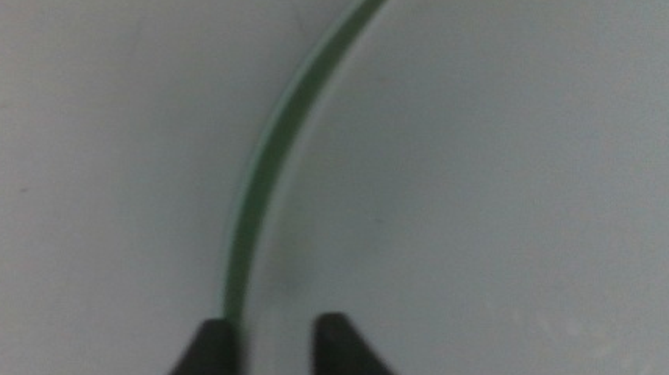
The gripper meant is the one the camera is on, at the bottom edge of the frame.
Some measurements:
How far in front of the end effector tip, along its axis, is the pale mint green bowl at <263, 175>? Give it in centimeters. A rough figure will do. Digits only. 5
